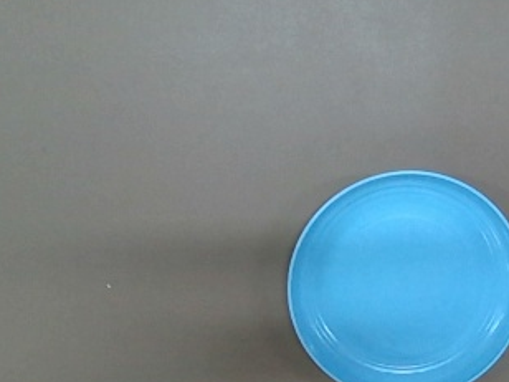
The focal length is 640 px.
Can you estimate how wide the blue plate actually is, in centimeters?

19.6 cm.

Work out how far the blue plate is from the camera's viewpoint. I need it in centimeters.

54.3 cm.

